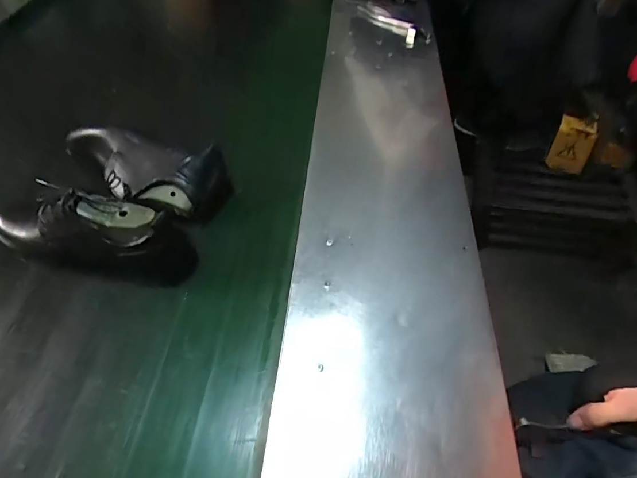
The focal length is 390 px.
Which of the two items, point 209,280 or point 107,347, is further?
point 209,280

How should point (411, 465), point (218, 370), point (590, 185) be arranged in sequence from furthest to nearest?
point (590, 185)
point (218, 370)
point (411, 465)

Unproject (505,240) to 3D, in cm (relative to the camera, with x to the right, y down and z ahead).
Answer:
(63.7, 0.5, 133.0)

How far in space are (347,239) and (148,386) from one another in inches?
10.93

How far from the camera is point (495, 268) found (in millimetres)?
1366

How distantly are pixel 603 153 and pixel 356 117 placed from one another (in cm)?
75.5

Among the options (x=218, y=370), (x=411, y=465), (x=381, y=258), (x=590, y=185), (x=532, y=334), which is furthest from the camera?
(x=532, y=334)

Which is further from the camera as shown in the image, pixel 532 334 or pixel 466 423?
pixel 532 334

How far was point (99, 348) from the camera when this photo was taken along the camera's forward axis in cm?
44.0

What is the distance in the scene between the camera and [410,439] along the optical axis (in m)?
0.348

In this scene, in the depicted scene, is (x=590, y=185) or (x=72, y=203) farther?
(x=590, y=185)

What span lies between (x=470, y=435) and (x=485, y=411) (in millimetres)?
26

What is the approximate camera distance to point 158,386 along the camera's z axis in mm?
416

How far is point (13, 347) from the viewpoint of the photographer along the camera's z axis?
0.449 meters

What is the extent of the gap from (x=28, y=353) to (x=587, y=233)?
1.489 metres

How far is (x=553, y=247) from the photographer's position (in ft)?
4.371

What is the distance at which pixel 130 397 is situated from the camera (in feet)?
1.344

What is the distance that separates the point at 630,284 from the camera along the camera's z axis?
1.301 m

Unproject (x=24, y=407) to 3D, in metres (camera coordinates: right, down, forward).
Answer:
(-0.305, 0.175, 0.406)

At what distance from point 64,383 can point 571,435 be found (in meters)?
0.557

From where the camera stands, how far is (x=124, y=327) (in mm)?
451

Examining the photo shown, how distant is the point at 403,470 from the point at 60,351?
1.274ft

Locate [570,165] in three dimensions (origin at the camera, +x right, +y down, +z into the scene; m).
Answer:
(0.769, -0.225, 1.193)
